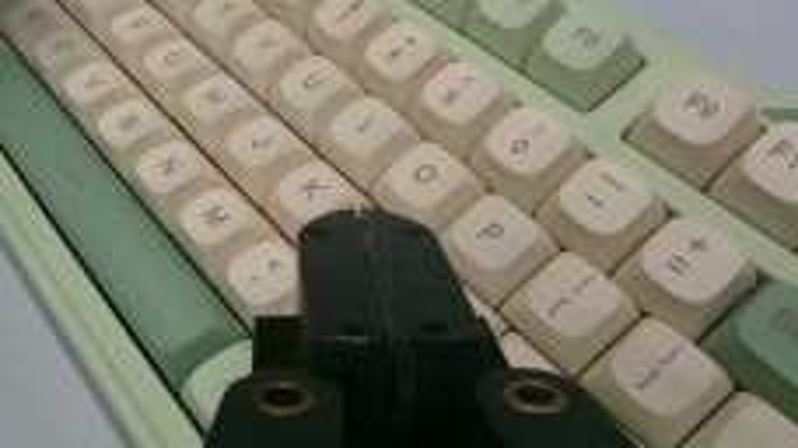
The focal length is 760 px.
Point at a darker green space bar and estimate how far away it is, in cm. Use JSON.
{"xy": [173, 309], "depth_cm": 14.9}
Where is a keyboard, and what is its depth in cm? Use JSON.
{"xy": [271, 54], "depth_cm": 18.1}
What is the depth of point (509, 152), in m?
0.149
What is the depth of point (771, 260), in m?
0.132
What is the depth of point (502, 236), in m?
0.142
